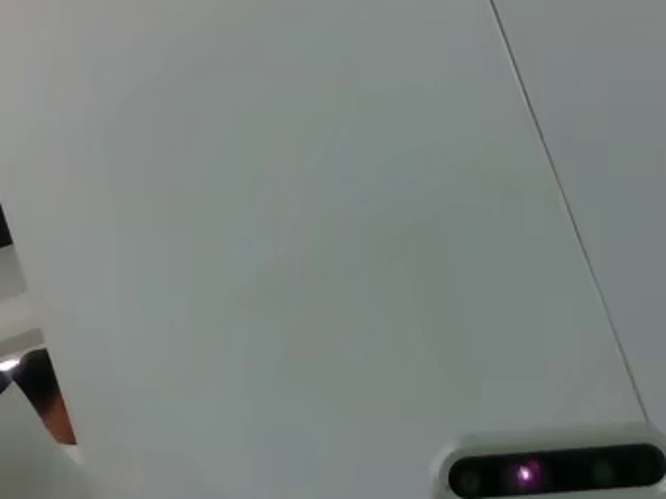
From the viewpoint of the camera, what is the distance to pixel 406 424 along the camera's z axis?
2.528 feet

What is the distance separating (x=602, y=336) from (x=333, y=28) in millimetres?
275

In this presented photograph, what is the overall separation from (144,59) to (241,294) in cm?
17.7

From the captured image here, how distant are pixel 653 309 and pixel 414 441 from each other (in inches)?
6.99

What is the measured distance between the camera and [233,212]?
0.81 metres

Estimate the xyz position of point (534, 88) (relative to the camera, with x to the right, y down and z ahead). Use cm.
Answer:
(13.4, -10.6, 78.4)

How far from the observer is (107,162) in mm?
825

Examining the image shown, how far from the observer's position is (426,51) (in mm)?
797

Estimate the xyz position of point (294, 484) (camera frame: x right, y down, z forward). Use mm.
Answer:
(-26, 157, 779)

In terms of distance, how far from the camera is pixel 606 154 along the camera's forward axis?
77.0 centimetres

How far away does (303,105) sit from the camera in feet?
2.65

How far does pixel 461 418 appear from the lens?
76.5 centimetres

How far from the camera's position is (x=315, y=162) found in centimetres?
80.1

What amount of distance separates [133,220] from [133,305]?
59 millimetres

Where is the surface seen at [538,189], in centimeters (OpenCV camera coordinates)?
(13.6, -4.0, 77.5)

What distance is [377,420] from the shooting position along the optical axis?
0.77 metres

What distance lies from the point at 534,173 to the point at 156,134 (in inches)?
10.24

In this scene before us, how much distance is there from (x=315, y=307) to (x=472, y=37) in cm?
20.8
